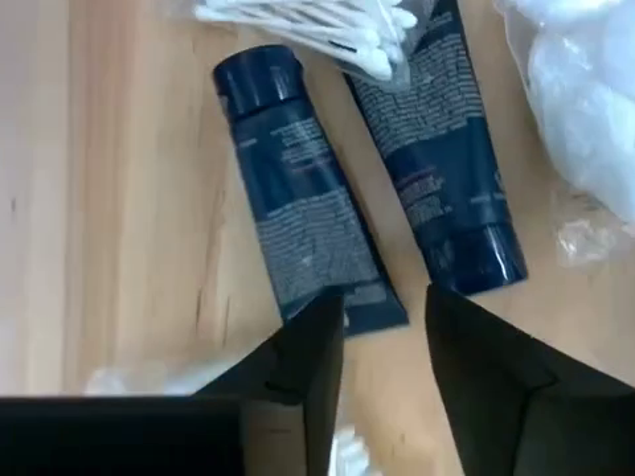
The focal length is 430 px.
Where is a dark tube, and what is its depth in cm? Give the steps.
Position in the image: (426, 120)
Edges: (385, 165), (490, 138)
Size in pixels = √((490 − 385)² + (165 − 138)²) = 108 px
Physical size ≈ 3.2 cm
Distance from the camera = focal length × physical size / size in pixels = 430 × 3.2 / 108 = 12.7 cm
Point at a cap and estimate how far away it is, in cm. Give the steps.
Position in the image: (258, 81)
Edges: (219, 92), (300, 64)
Size in pixels = √((300 − 219)² + (92 − 64)²) = 86 px
Physical size ≈ 2.7 cm
Distance from the camera = focal length × physical size / size in pixels = 430 × 2.7 / 86 = 13.5 cm
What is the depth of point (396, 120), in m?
0.133
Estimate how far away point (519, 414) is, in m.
0.066
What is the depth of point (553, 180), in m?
0.141
